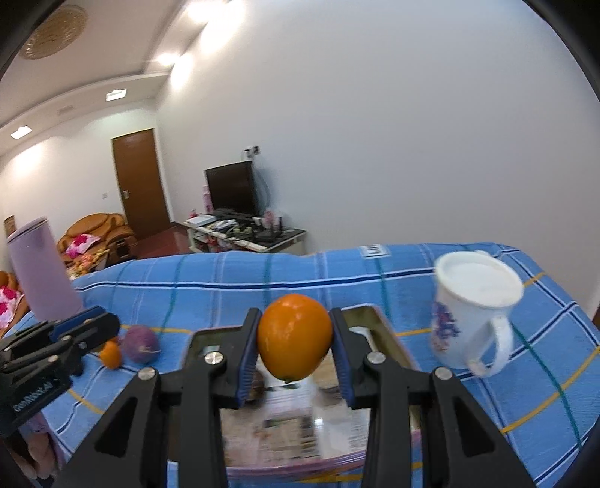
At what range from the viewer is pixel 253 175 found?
5.469 feet

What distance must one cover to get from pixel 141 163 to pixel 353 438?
4.836 meters

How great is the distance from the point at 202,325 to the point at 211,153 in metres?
2.416

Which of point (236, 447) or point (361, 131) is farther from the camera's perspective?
point (361, 131)

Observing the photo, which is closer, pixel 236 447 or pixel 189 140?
pixel 236 447

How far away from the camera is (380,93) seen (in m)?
0.877

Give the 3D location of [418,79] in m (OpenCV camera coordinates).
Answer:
(0.583, -0.824, 0.704)

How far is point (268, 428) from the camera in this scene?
159 mm

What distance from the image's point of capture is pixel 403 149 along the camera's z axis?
36.91 inches

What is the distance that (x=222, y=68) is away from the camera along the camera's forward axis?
1.571 m

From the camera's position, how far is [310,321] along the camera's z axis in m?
0.095

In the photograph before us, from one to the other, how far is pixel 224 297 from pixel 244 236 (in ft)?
4.449

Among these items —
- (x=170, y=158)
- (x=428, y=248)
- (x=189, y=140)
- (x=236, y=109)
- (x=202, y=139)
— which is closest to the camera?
(x=428, y=248)

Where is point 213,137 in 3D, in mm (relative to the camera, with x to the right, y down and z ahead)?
(-827, -1251, 2075)

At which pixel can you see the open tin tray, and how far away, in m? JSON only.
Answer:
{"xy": [394, 345], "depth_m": 0.184}

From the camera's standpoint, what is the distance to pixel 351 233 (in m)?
1.369

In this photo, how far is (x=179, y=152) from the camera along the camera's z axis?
9.404ft

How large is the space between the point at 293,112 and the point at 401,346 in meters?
1.534
